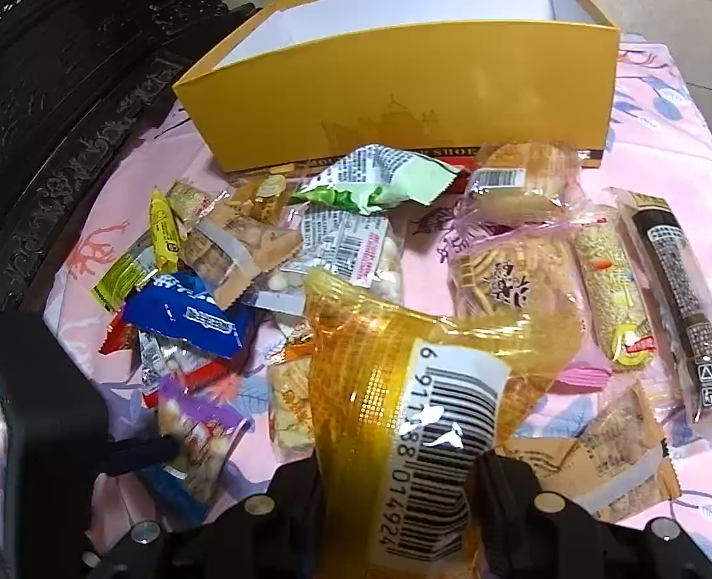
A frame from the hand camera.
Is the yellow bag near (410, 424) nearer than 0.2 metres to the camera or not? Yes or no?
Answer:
yes
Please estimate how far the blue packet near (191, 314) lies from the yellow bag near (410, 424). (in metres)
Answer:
Roughly 0.188 metres.
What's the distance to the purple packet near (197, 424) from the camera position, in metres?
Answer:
0.211 metres from the camera.
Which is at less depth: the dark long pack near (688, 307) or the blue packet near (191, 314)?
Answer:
That would be the dark long pack.
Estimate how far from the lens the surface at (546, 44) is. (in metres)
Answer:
Around 0.185 metres.
